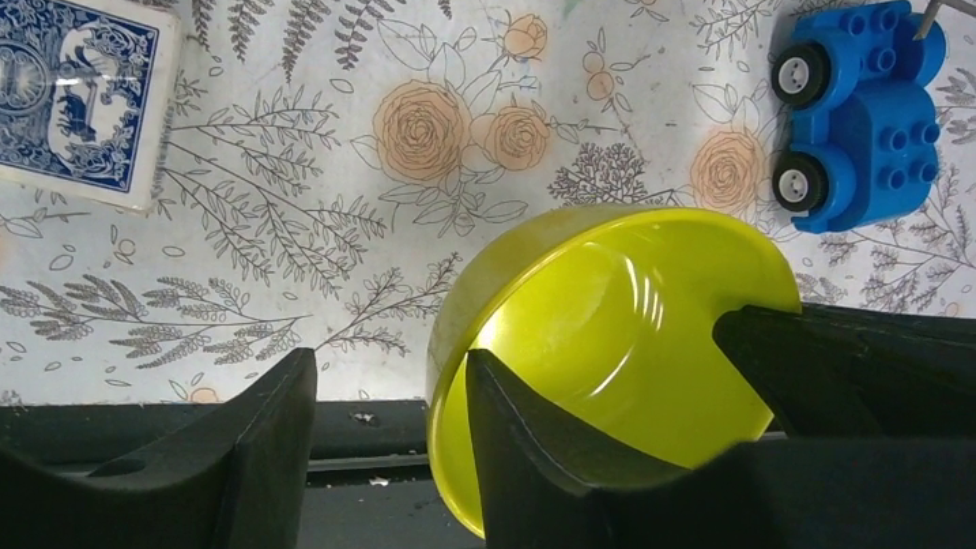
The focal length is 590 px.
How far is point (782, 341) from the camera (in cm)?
16.1
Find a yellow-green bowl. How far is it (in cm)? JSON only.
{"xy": [590, 297], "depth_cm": 19.3}
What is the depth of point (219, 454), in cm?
7.7
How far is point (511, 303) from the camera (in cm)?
18.6
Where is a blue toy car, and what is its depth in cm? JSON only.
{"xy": [855, 70], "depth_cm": 23.5}
